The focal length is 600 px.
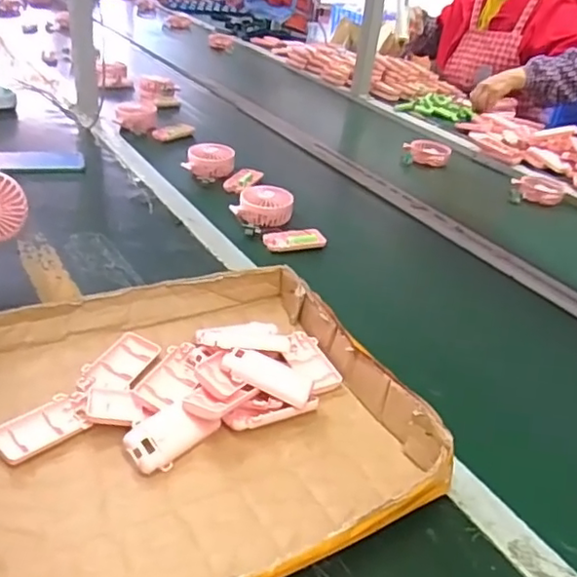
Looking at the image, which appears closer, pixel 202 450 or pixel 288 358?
pixel 202 450

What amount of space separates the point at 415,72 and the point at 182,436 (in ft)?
4.580

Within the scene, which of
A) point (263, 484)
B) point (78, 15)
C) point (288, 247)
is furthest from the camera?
point (78, 15)

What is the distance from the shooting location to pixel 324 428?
60.4 cm

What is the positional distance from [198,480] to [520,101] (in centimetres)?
137.3

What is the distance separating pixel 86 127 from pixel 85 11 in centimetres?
22.1

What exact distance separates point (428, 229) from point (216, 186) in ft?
1.222

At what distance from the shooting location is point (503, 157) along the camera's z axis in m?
1.288

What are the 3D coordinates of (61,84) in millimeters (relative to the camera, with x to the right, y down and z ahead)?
(-530, -478, 1406)

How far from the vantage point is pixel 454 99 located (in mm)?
1540

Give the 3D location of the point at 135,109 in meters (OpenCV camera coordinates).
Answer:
(-0.321, -0.376, 1.263)

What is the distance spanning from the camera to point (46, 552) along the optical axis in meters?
0.460

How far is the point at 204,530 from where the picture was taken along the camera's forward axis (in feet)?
1.605

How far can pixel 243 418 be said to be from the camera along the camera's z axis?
1.878ft

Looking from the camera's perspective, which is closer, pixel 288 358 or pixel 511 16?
pixel 288 358

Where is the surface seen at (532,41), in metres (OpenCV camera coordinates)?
(0.637, -0.644, 1.568)

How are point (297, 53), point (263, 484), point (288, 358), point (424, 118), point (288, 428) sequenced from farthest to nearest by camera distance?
point (297, 53) → point (424, 118) → point (288, 358) → point (288, 428) → point (263, 484)

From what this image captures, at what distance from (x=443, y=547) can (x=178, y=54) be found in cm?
190.1

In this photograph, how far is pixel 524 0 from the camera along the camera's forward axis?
156.4 cm

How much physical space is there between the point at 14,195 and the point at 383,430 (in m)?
0.503

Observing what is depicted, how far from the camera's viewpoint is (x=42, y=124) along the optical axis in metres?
1.215

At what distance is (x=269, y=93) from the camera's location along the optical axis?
79.55 inches

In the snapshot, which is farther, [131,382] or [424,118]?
[424,118]
